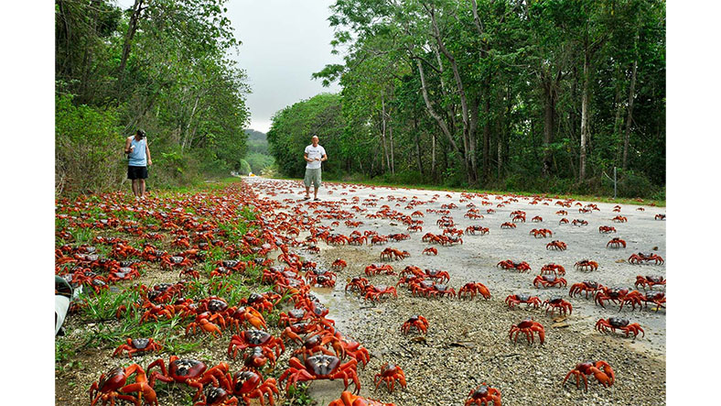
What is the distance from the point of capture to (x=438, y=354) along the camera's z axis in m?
2.20

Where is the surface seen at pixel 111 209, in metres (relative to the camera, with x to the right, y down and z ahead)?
(-4.90, 0.13, 7.80)

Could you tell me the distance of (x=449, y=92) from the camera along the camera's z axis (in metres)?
25.2

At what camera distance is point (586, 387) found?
6.04 feet

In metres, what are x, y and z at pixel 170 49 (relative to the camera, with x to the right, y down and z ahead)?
(-6.14, -4.94, 12.83)

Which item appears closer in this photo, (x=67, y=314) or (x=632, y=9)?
(x=67, y=314)

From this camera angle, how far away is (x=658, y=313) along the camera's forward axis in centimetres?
280

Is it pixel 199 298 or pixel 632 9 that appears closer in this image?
pixel 199 298

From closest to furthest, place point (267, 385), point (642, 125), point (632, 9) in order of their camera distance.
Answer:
point (267, 385), point (632, 9), point (642, 125)

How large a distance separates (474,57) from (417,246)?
18.4 m

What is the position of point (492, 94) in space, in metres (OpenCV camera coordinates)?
(7.44, -6.07, 22.33)

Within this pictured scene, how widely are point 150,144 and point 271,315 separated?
716 inches

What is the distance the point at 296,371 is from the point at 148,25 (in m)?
14.2

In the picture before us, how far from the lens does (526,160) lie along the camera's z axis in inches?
888

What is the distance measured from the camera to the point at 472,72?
69.4 feet

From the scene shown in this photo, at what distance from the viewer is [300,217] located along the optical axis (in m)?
8.53

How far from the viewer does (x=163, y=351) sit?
7.39ft

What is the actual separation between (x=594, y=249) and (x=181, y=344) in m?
4.82

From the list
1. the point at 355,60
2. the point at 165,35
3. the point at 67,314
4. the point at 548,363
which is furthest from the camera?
the point at 355,60

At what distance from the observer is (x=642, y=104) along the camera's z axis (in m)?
18.4

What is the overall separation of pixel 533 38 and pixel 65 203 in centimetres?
1847

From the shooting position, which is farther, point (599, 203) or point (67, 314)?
point (599, 203)

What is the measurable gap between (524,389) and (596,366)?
386 mm
